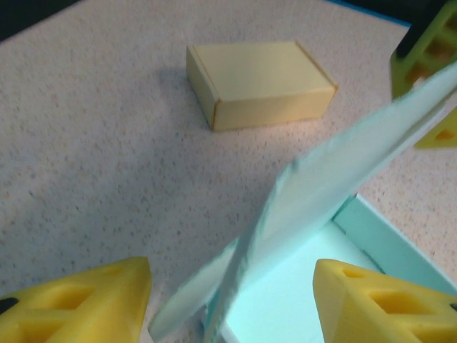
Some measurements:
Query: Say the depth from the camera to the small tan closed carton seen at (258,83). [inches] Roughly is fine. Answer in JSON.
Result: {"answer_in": 12}
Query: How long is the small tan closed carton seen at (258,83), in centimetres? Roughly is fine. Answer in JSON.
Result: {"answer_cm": 16}
